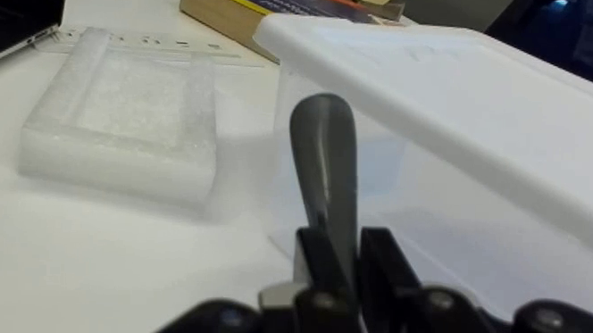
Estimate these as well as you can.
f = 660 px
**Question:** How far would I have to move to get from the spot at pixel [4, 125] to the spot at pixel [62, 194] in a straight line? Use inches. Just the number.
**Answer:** 3

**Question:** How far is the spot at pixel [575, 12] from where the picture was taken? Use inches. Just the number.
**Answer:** 144

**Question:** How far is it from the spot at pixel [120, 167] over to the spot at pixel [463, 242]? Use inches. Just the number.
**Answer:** 8

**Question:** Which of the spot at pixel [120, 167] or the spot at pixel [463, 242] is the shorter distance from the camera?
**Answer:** spot at pixel [463, 242]

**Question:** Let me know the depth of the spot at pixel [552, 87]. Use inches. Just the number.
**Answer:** 16

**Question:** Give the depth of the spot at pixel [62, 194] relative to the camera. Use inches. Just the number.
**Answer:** 14

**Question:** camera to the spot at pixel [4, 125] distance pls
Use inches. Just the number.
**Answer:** 16

